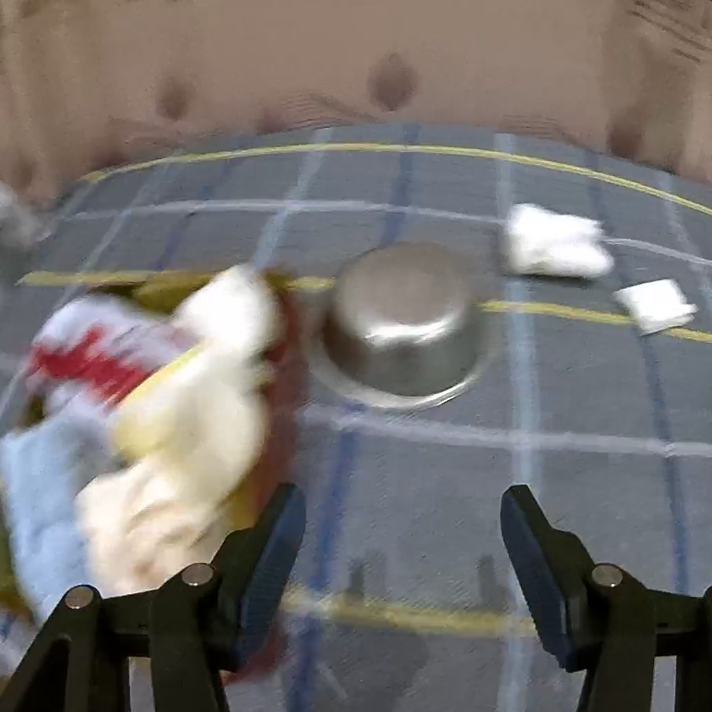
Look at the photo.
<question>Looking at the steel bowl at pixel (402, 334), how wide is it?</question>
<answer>0.106 metres, roughly.</answer>
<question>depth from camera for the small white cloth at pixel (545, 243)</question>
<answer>The depth is 0.311 metres.</answer>
